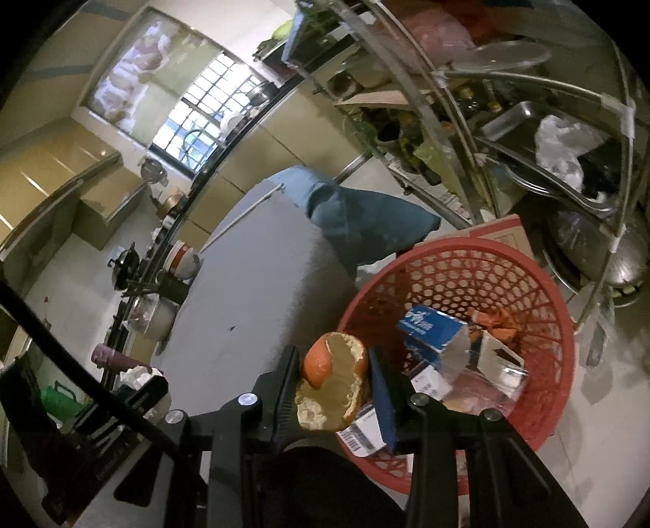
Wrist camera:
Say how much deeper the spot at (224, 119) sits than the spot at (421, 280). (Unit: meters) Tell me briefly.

1.018m farther.

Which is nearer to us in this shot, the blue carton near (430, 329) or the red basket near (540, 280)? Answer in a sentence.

The red basket is nearer the lens.

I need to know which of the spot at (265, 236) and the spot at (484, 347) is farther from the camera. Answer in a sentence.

That's the spot at (265, 236).

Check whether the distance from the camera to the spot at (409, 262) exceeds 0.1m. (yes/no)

yes

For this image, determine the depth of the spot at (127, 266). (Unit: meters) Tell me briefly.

About 1.170m.

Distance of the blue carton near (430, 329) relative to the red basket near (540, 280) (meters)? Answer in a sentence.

It's about 0.125m.

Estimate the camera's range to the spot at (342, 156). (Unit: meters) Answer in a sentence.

The spot at (342, 156) sits about 1.538m away.

